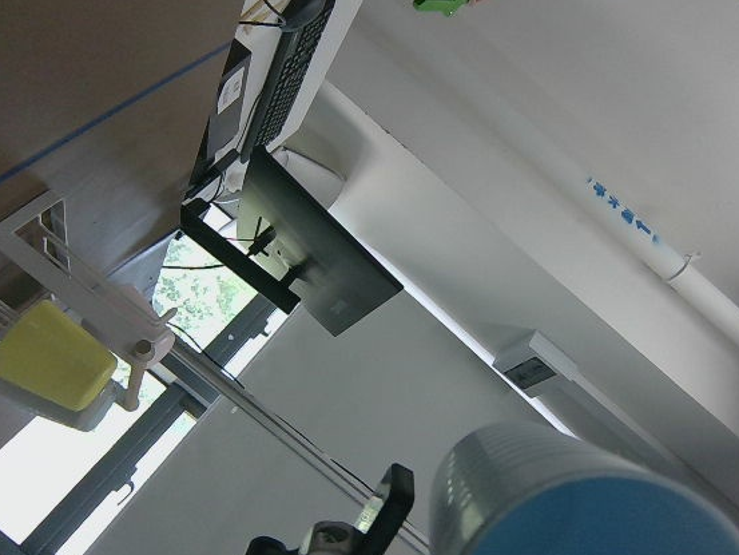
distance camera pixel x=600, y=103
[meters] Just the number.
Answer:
2.53
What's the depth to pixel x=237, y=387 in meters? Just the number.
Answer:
1.30
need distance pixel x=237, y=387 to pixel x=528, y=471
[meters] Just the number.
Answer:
1.14
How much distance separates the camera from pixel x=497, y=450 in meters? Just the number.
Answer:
0.24
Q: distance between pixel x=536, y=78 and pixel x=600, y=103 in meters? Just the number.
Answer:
0.29
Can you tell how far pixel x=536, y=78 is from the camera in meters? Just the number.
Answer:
2.60
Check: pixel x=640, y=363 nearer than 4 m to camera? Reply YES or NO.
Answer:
YES.
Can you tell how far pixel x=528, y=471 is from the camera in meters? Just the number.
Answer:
0.22
